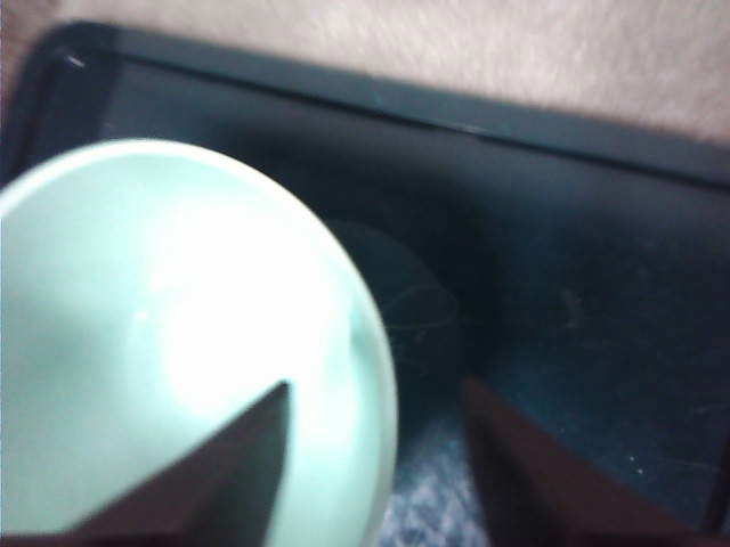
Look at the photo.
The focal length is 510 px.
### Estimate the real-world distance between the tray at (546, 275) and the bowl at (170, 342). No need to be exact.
12 cm

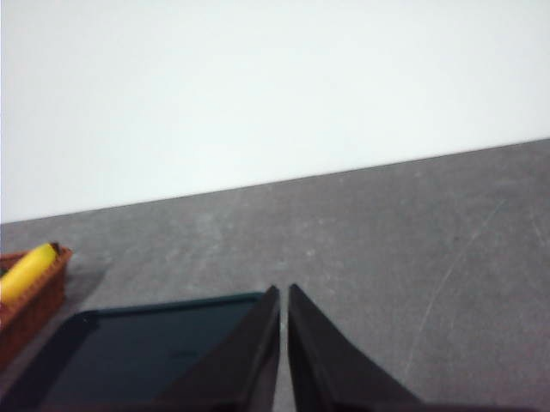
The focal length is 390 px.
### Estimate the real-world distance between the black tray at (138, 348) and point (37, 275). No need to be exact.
20 cm

